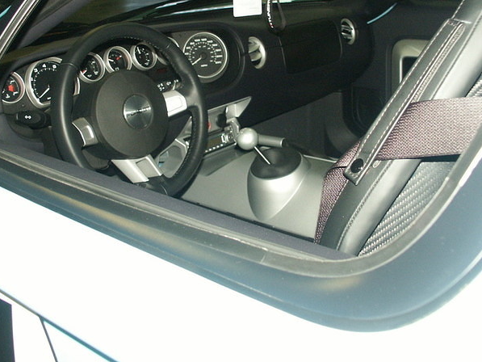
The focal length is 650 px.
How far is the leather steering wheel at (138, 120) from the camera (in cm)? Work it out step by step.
Opposite edges: (130, 22), (131, 182)
Actual span ≈ 32.0 cm
Span in pixels = √((131 − 130)² + (182 − 22)²) = 160 px
Depth = focal length × actual span / span in pixels = 650 × 32.0 / 160 = 130.0 cm
